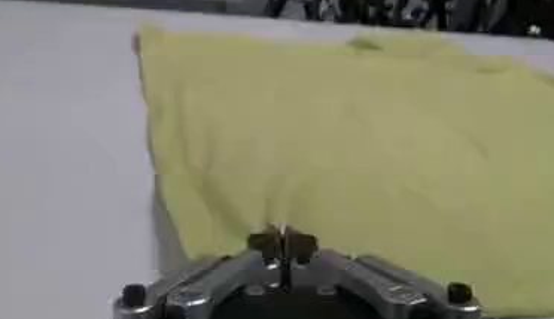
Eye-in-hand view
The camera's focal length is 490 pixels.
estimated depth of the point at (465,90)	0.551 m
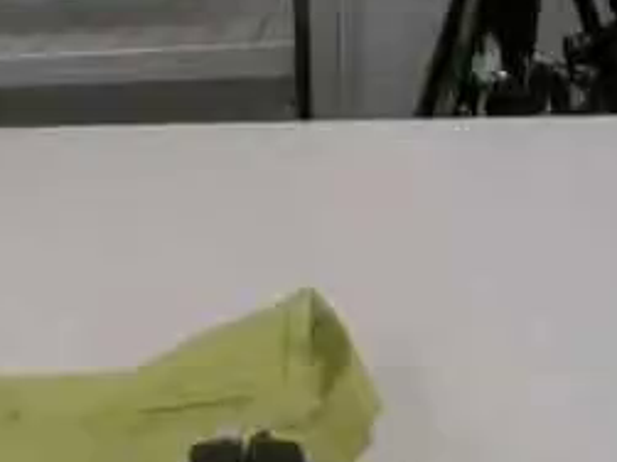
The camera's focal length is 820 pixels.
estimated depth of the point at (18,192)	0.489 m
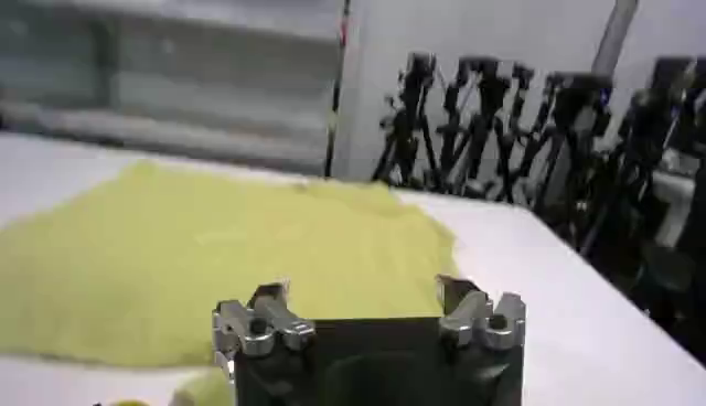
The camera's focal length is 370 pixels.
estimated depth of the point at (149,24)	1.359 m
